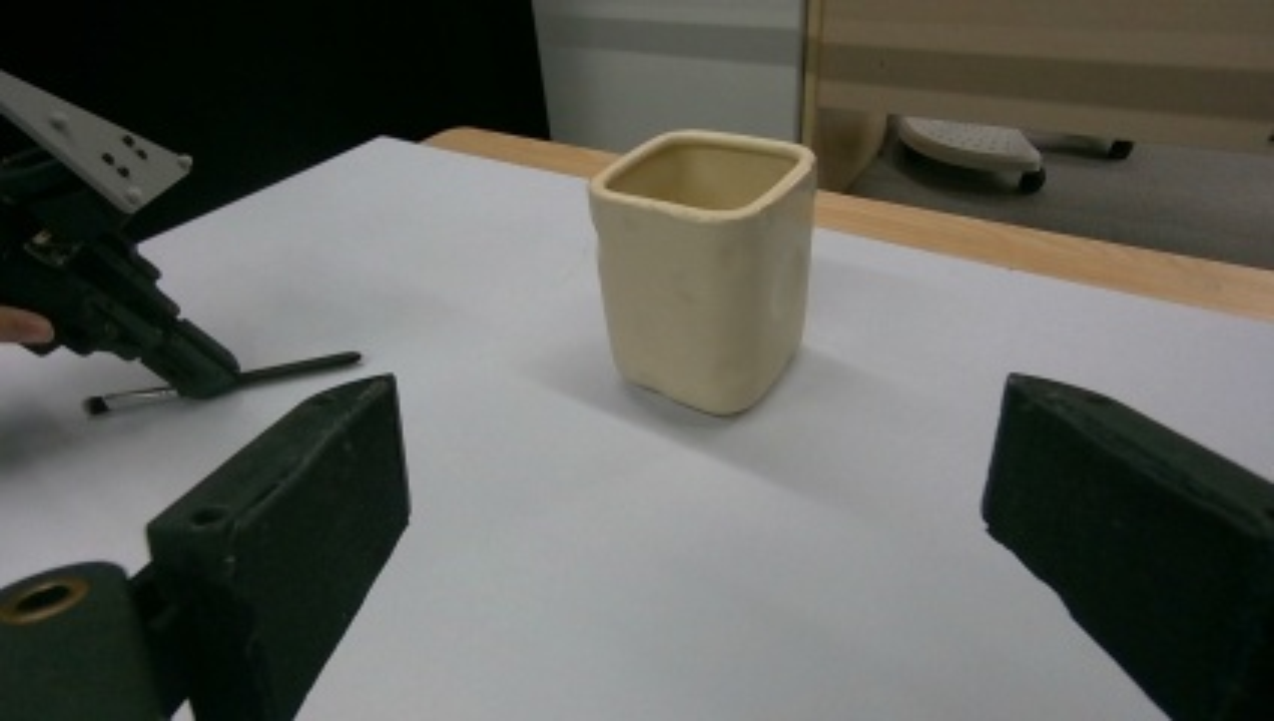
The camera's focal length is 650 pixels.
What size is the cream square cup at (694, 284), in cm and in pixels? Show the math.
True size ≈ 12.9 cm
Edge pixels: (685, 404), (707, 132)
Size in pixels = √((707 - 685)² + (404 - 132)²) = 273 px
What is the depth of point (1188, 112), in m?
1.109
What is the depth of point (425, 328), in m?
0.395
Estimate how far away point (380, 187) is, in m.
0.575
